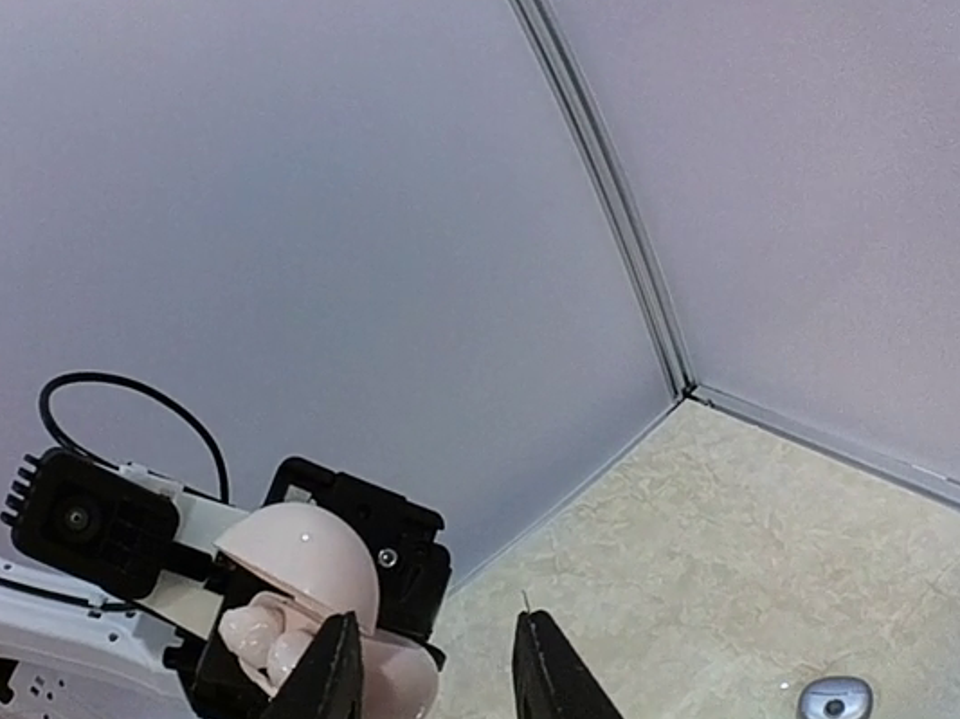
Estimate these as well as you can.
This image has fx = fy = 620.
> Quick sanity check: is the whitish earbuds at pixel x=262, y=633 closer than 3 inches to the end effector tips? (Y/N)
Y
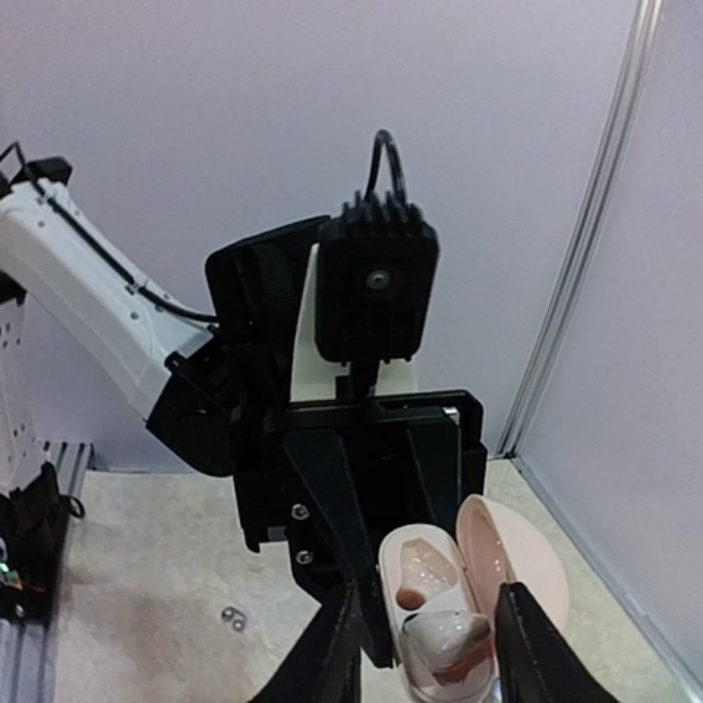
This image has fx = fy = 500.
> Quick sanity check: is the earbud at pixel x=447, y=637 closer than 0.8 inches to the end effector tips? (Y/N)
Y
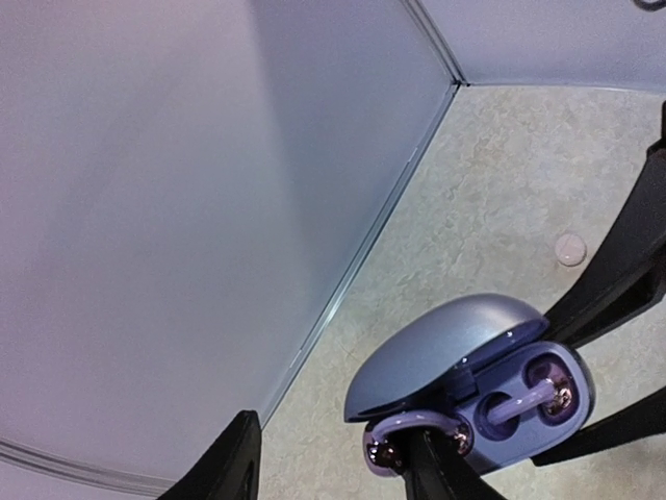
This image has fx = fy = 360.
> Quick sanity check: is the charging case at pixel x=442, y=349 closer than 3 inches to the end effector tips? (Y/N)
Y
